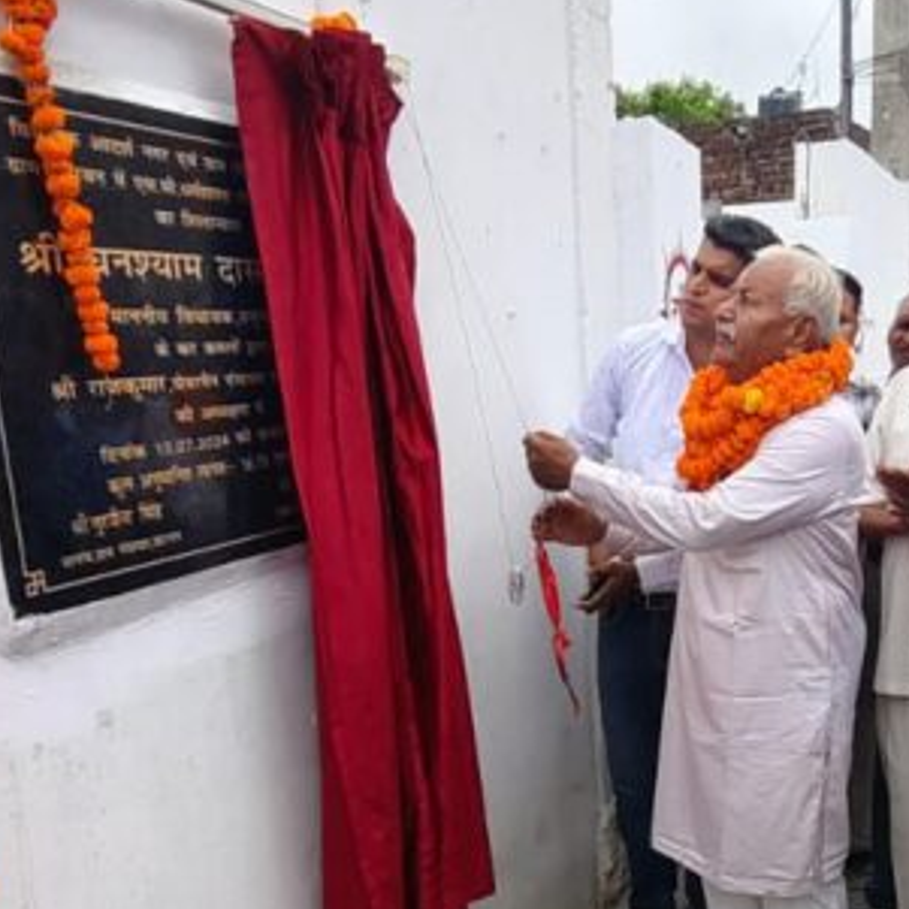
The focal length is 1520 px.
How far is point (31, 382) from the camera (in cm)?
166.3
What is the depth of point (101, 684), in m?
1.795
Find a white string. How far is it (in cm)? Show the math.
Pixel: (490, 330)
Endpoints: (406, 101), (514, 596)
Size in the image = sqrt((514 - 406)^2 + (596 - 101)^2) = 507 px
Real size ≈ 88.1 cm
Distance = focal length * real size / size in the image = 1520 * 88.1 / 507 = 264.1 cm
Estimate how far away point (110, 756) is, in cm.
181.6
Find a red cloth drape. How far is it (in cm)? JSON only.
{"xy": [363, 502], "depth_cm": 209.8}
